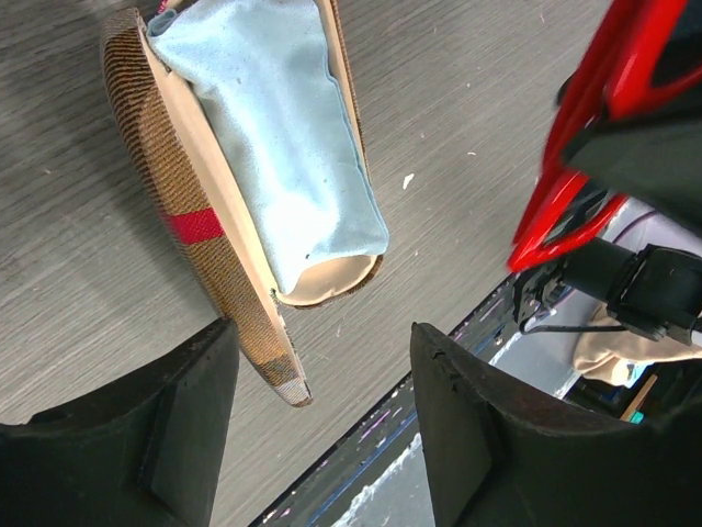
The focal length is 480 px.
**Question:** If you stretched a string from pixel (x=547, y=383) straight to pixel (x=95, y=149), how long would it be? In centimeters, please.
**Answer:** Around 83.3 centimeters

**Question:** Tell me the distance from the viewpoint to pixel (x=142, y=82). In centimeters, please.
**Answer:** Around 10.7 centimeters

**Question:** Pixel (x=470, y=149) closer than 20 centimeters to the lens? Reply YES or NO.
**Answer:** NO

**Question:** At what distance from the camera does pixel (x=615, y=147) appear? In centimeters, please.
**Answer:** Around 12.8 centimeters

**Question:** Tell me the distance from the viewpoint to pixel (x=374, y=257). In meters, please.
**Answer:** Around 0.232 meters

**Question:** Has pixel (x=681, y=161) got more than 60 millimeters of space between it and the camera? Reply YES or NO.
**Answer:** YES

